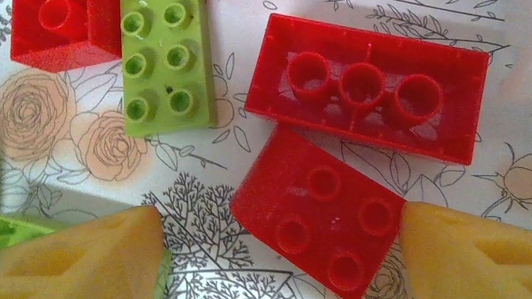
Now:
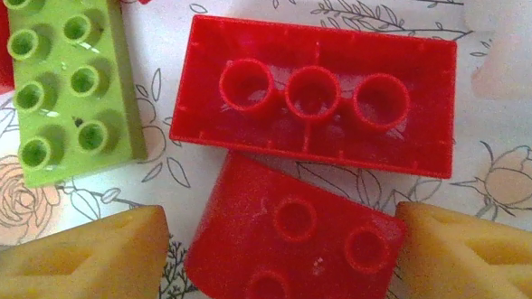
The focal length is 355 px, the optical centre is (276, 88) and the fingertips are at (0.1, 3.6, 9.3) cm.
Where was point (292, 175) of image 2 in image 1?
[326, 150]
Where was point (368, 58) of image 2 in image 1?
[411, 61]
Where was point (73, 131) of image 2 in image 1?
[164, 96]
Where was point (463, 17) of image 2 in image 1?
[503, 32]
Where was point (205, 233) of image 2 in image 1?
[249, 181]
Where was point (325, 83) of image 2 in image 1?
[372, 78]
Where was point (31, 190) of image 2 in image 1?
[125, 139]
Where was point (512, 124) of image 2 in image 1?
out of view
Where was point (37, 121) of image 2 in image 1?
[139, 85]
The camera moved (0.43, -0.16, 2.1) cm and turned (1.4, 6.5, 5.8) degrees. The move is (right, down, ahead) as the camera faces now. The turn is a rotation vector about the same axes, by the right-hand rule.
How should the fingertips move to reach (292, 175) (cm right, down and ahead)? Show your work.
Same point in image 1: (326, 150)
Lens distortion: small
Without the rotation = (326, 150) rotated by (-1.4, -6.5, -5.8) degrees = (292, 155)
Parallax in y = 155 - 175 = -20 px
Pixels from centre = 155 - 88 = 67 px
Depth = (focal length × move down - pixels from centre × move ahead) / parallax = (355 × (-0.16) - 67 × 2.1) / (-20) = (-56.8 - 140.7) / (-20) = -197.5 / (-20) = 9.9 cm
Right of the camera = (x - centre x) × depth / focal length = (292 - 276) × 9.9 / 355 = 0.4 cm
Down from the camera = (y - centre y) × depth / focal length = (175 - 88) × 9.9 / 355 = 2.4 cm
Offset = (right, down, depth) - fingertips = (0.4, 2.4, 9.9) - (0.1, 3.6, 9.3) = (0.3, -1.2, 0.6) cm
Would closing now pinch that exact spot? maybe
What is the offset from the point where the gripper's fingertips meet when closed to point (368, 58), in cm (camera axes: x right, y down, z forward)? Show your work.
Same point in image 1: (411, 61)
Lens distortion: small
Without the rotation = (411, 61) rotated by (-1.4, -6.5, -5.8) degrees = (364, 59)
Parallax in x = 364 - 368 = -4 px, too small to triangulate
Depth by eye ≈ 9.1 cm
Right of the camera = (x - centre x) × depth / focal length = (368 - 276) × 9.1 / 355 = 2.4 cm
Down from the camera = (y - centre y) × depth / focal length = (58 - 88) × 9.1 / 355 = -0.8 cm
Offset = (right, down, depth) - fingertips = (2.4, -0.8, 9.1) - (0.1, 3.6, 9.3) = (2.3, -4.4, -0.2) cm
Would closing now pinch that exact spot? no
